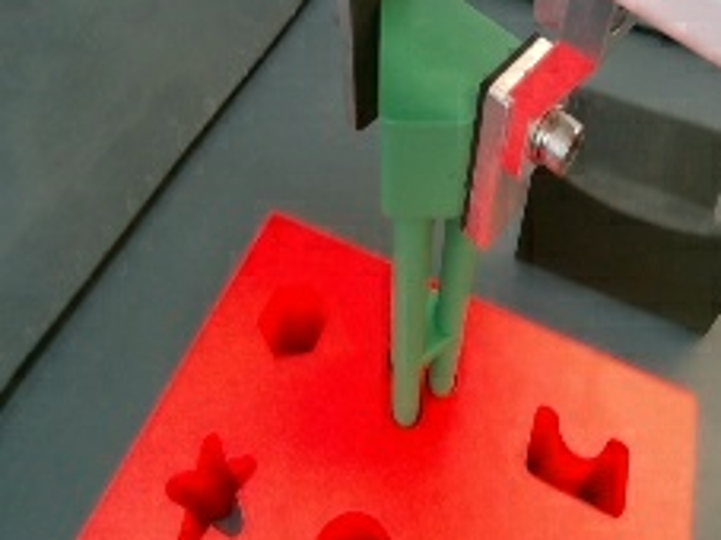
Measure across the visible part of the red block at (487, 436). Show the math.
True size ≈ 24.4 cm
Edges: (141, 436), (694, 436)
Size in the image = 694 − 141 = 553 px
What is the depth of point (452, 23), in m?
0.128
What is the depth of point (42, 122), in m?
0.311
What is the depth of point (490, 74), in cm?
11.2
